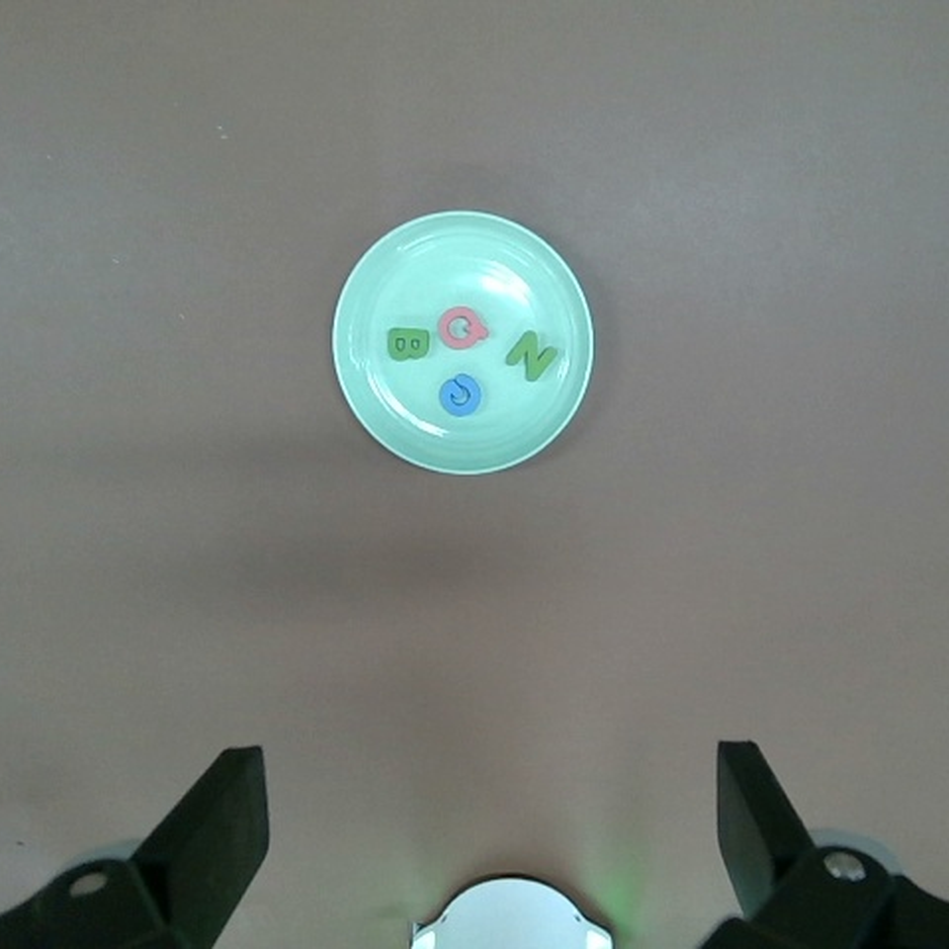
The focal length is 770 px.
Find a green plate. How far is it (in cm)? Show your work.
Location: (461, 337)
Opposite edges: (462, 212), (462, 473)
Size in the image = 473 - 212 = 261 px
Actual size ≈ 19.8 cm
Depth = focal length · actual size / size in the image = 770 · 19.8 / 261 = 58.4 cm
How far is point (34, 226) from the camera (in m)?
0.589
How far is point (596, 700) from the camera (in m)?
0.674
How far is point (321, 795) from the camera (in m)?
0.695
